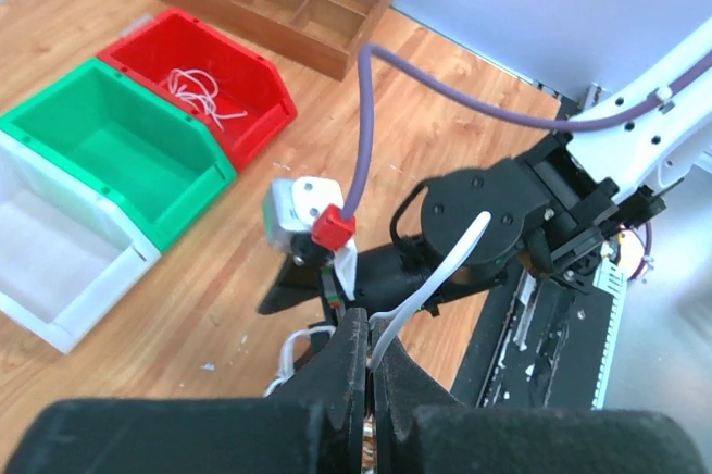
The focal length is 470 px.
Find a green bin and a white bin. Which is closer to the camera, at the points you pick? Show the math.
Green bin: at (96, 123), depth ≈ 52.0 cm
White bin: at (12, 227), depth ≈ 46.0 cm
Depths: 46.0 < 52.0
Closer: white bin
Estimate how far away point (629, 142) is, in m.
0.293
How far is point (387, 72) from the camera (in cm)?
68.8
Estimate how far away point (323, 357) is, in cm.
10.3
